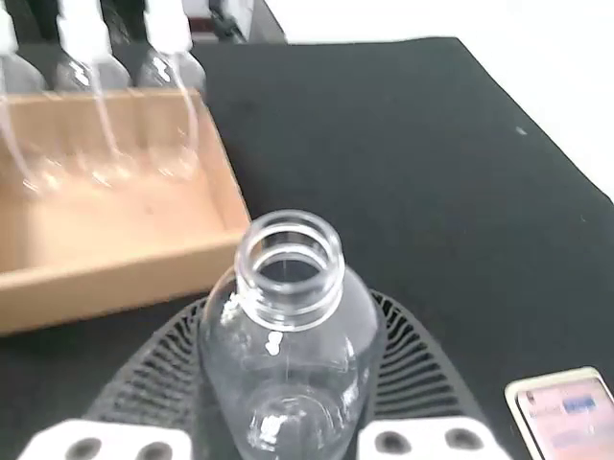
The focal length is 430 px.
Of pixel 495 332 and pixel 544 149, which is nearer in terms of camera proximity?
pixel 495 332

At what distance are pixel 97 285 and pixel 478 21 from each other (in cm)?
49.7

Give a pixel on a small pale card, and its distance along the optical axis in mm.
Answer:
[564,409], 272 mm

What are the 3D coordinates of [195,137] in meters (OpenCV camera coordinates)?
(-0.080, -0.067, 0.330)

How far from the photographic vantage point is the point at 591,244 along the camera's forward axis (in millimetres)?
352

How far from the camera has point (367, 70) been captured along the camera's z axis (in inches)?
17.29

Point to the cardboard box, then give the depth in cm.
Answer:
[125,274], 24.5 cm

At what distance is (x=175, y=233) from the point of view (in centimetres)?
30.4

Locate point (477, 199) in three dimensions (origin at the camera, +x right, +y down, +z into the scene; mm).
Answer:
(146, -21, 362)

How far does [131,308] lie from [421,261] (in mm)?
201

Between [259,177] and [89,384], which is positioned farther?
[259,177]

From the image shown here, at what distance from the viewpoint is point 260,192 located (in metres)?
0.333

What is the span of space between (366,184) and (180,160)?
0.487ft

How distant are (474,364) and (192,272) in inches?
7.43

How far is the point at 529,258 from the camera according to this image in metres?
0.336

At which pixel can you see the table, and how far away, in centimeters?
(431, 145), 39.2 centimeters

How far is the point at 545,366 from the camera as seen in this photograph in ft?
0.943

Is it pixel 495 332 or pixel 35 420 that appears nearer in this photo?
pixel 35 420

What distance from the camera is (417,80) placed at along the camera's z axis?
442 mm

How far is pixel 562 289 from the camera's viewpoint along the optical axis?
324mm
